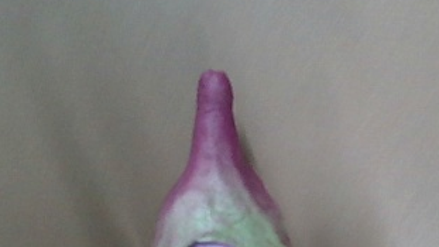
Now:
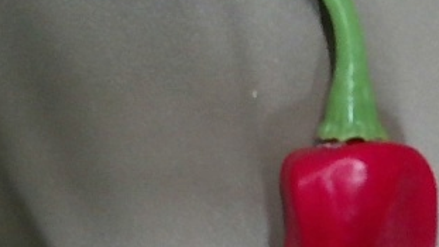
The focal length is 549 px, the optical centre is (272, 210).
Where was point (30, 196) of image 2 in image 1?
out of view
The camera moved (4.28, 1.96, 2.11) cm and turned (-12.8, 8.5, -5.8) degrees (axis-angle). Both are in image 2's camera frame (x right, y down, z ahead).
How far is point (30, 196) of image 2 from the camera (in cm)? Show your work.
Same point in image 1: out of view, so can't triangulate
Depth by eye ≈ 15.4 cm
